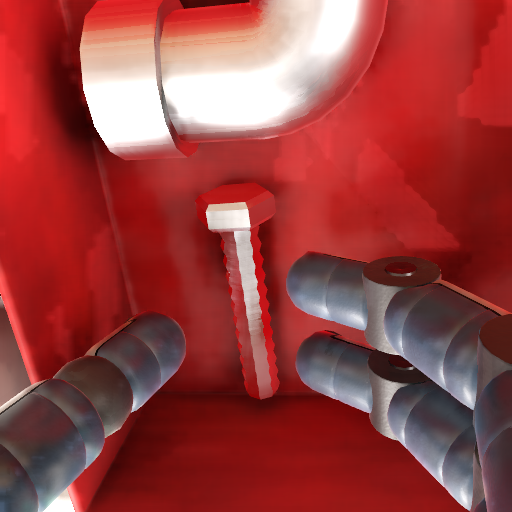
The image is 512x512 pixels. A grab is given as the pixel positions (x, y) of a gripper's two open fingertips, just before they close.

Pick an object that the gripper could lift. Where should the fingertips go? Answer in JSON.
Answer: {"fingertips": [[196, 293], [310, 293]]}

